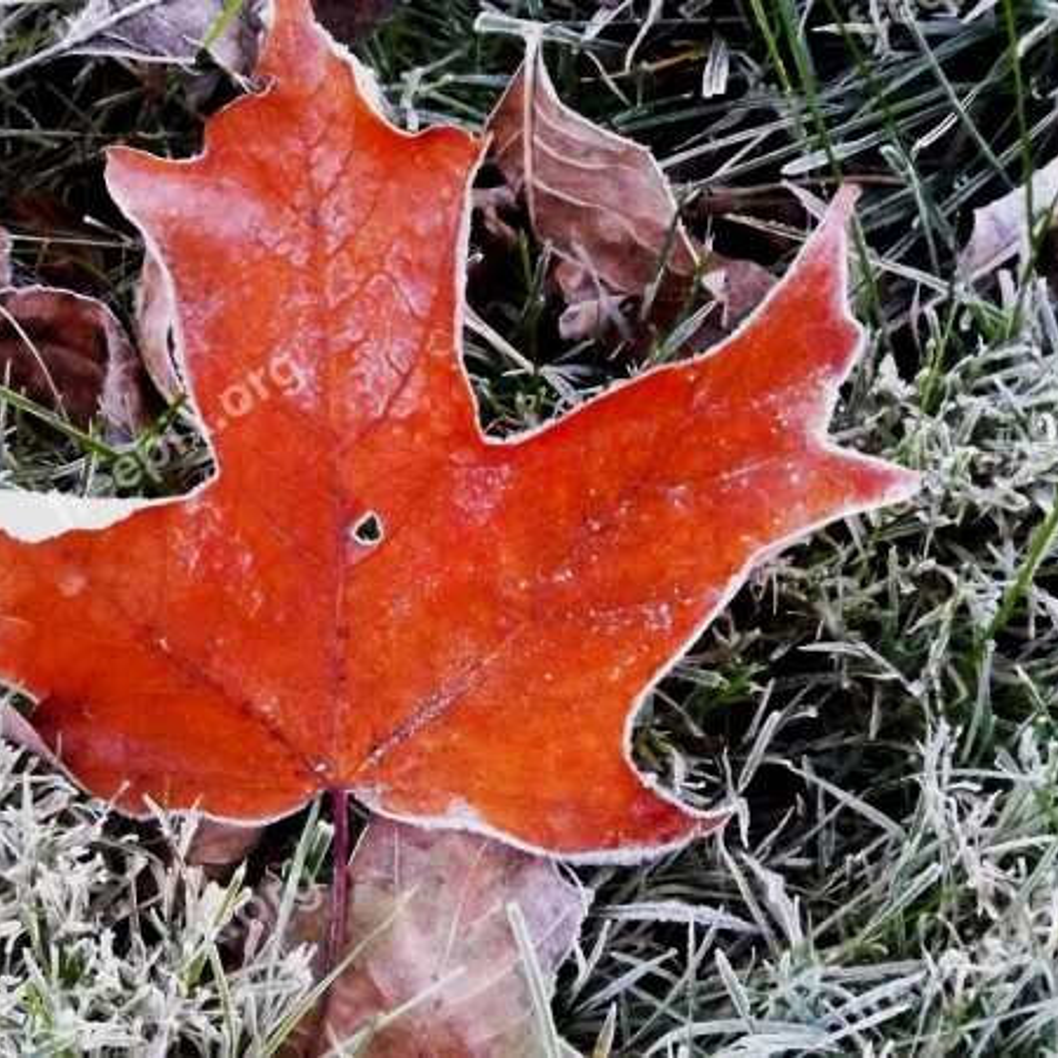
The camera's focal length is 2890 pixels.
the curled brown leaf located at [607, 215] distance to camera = 32.2 cm
